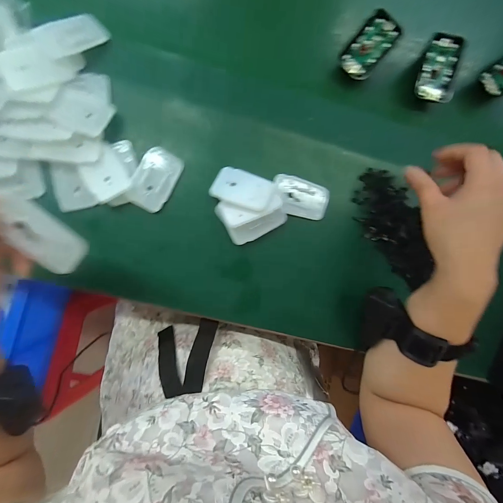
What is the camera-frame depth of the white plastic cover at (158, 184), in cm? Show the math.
Edge pixels: (169, 151), (139, 207)
Real span parallel to the image plane ≈ 7.4 cm
Apparent span = √((169 − 139)² + (207 − 151)²) = 64 px
Focal length ≈ 260 px
Depth = focal length × real span / apparent span = 260 × 7.4 / 64 = 30.1 cm
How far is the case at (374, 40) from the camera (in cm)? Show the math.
Edge pixels: (393, 18), (345, 74)
Real span parallel to the image plane ≈ 8.8 cm
Apparent span = √((393 − 345)² + (74 − 18)²) = 74 px
Depth = focal length × real span / apparent span = 260 × 8.8 / 74 = 30.9 cm
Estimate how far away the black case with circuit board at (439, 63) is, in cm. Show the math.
Edge pixels: (446, 33), (430, 102)
Real span parallel to the image plane ≈ 8.7 cm
Apparent span = √((446 − 430)² + (102 − 33)²) = 71 px
Depth = focal length × real span / apparent span = 260 × 8.7 / 71 = 31.9 cm
